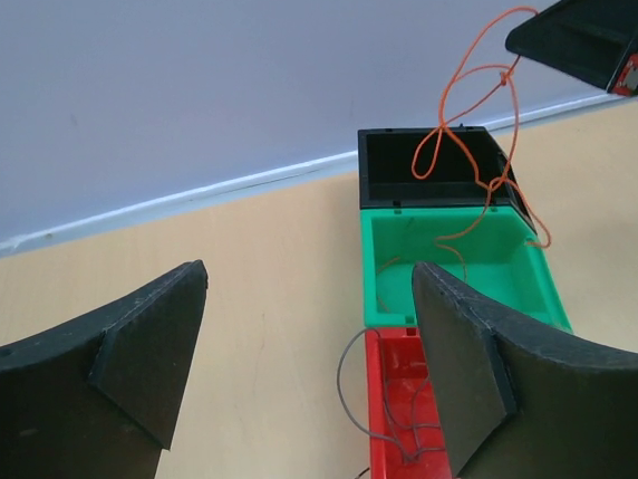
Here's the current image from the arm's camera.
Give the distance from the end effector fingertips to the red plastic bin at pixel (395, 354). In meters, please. 0.220 metres
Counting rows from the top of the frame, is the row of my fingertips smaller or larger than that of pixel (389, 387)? smaller
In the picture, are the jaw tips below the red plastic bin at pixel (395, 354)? no
